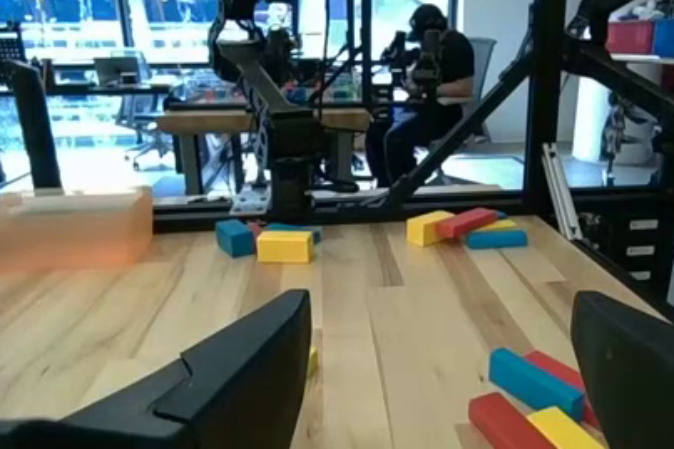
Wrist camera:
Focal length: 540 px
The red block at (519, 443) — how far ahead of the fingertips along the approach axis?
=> About 0.16 m.
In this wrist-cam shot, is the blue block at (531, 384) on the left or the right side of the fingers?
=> Right.
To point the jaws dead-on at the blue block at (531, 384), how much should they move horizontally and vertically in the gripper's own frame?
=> Right 0.08 m; down 0.18 m.
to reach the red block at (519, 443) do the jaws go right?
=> Yes.
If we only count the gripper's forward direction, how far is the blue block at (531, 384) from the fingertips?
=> About 0.22 m.
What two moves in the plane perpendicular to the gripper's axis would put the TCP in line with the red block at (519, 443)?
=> Right 0.06 m; down 0.18 m.
